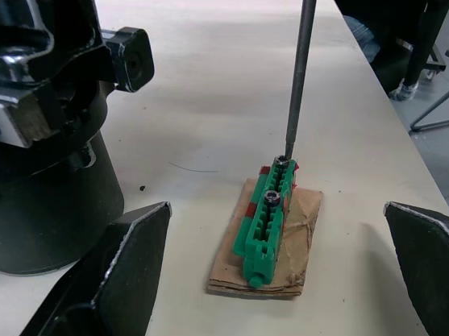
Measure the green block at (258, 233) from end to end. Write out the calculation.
Actual span ≈ 4.3 cm
Opposite edges: (248, 282), (276, 158)
Apparent span = √((276 − 248)² + (282 − 158)²) = 127 px
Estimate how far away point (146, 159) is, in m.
0.14
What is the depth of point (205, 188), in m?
0.13
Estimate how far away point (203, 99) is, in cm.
18.0
